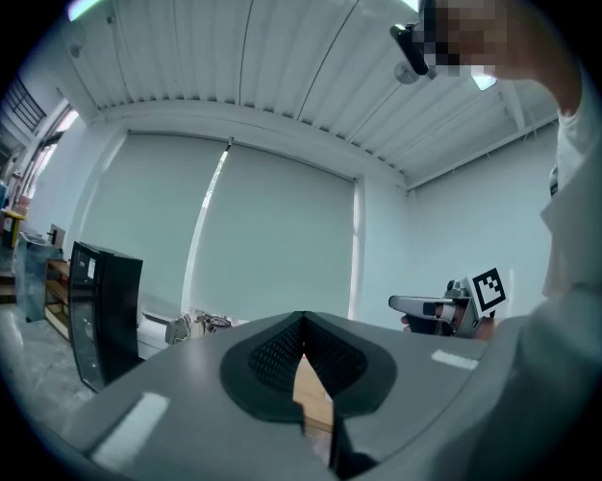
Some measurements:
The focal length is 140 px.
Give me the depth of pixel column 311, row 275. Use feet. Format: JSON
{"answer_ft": 4.9}
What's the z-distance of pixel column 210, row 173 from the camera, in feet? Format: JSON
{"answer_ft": 4.4}
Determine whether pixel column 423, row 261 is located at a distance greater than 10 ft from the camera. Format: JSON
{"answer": false}
